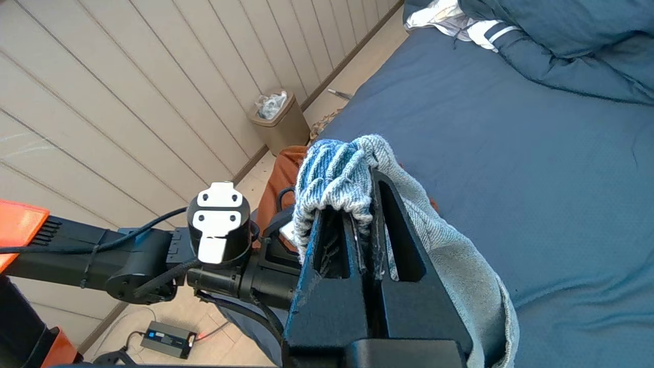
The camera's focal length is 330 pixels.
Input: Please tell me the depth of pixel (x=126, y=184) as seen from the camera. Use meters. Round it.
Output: 1.4 m
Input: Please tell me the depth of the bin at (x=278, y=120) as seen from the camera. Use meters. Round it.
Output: 1.6 m
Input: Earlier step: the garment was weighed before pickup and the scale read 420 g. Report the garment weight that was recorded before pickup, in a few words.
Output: 420 g
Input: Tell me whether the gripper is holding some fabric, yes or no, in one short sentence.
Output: Yes, the gripper is holding a piece of blue fabric.
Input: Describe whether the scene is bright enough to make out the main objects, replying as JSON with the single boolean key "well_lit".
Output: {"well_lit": true}
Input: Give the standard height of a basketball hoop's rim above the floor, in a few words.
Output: 10 feet (about 3.05 m)
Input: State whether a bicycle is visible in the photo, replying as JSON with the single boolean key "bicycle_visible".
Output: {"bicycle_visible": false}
